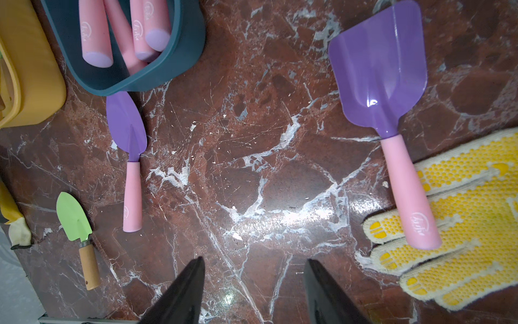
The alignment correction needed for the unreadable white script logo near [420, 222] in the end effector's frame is 15.2 centimeters right and 3.2 centimeters down.
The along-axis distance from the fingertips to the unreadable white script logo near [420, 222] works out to 6.5 centimeters.
